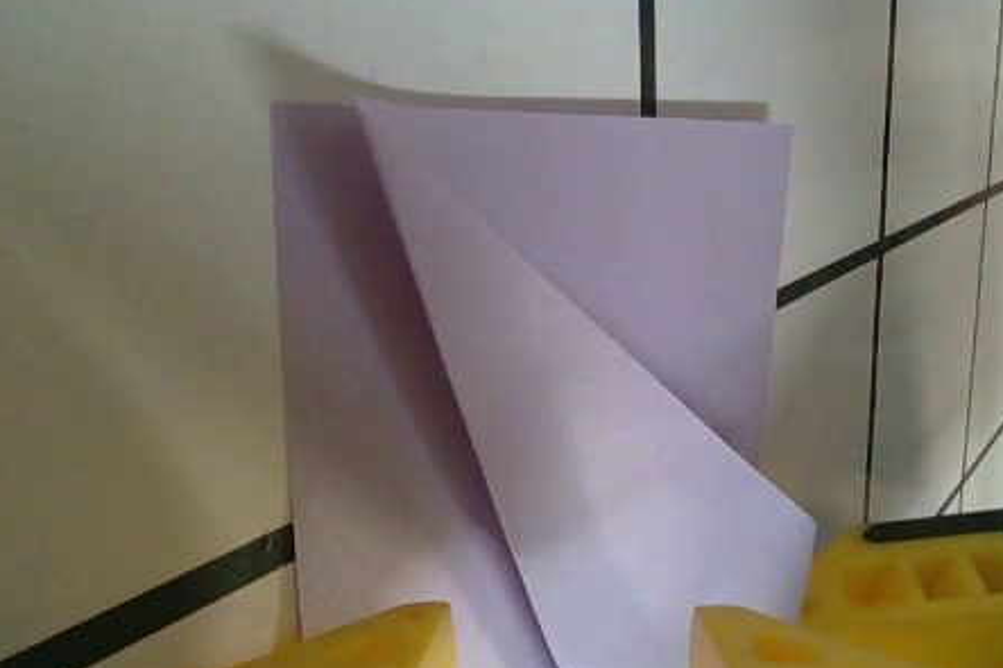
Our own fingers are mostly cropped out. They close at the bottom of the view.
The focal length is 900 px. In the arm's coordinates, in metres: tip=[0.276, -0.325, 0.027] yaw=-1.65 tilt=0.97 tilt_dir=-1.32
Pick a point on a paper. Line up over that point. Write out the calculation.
Paper: pixel (592, 259)
Where the gripper would land: (449, 601)
Gap right in the picture ≈ 0.026 m
Gap up in the picture ≈ 0.037 m
Picture right, in the arm's axes = (cos(yaw), sin(yaw)) = (cos(-1.65), sin(-1.65)) = (-0.079, -0.997)
Picture up, in the arm's axes = (-sin(yaw), cos(yaw)) = (0.997, -0.079)
Move = gap right × picture right + gap up × picture up = 0.026 × (-0.079, -0.997) + 0.037 × (0.997, -0.079) = (0.035, -0.029) m
Goal = tip + move = (0.276, -0.325) + (0.035, -0.029) = (0.311, -0.354) m
Length of the move = √(0.035² + (-0.029)²) = 0.045 m
Lined up to begin with (within 0.02 m)? 0.045 ≥ 0.02, so no
